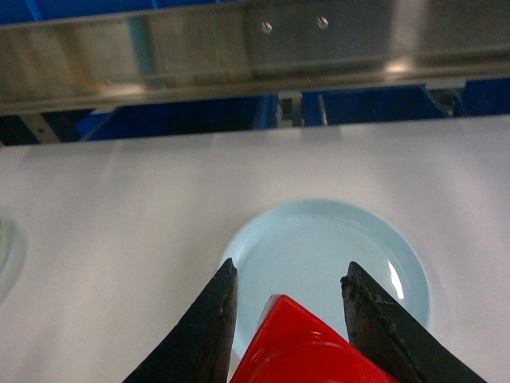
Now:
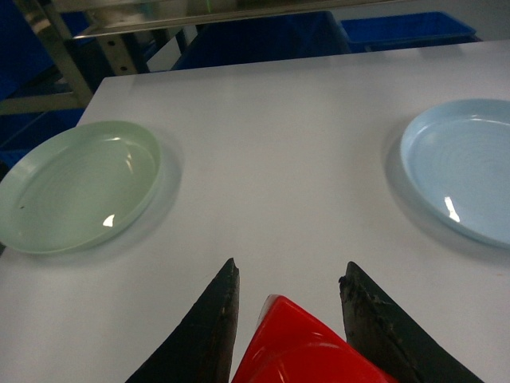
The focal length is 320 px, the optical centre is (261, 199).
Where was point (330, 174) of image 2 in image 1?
[158, 277]
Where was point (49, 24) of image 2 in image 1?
out of view
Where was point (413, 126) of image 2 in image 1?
[246, 229]
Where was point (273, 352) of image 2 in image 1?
on the gripper
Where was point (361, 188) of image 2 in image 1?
[179, 297]
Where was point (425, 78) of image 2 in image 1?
[294, 164]
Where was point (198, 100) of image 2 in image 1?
[74, 179]
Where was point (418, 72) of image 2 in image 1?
[291, 156]
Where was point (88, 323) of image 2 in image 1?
out of view
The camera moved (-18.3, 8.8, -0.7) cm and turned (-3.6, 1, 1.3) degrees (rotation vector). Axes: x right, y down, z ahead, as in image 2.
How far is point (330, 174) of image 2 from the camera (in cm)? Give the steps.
Match in image 1: (158, 277)
Lens distortion: small
Without the rotation = (158, 277) rotated by (3.6, -1, -1.3) degrees = (155, 259)
Parallax in x = 155 − 330 = -175 px
Pixels from centre = 155 − 261 = -106 px
Depth = (focal length × move right − pixels from centre × move ahead) ÷ parallax = (320 × (-18.3) − (-106) × (-0.7)) ÷ (-175) = (-5856 − 74.2) ÷ (-175) = -5930.2 ÷ (-175) = 33.9 cm
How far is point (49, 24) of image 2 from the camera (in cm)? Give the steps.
Match in image 1: out of view, so can't triangulate
Depth ≈ 52.3 cm
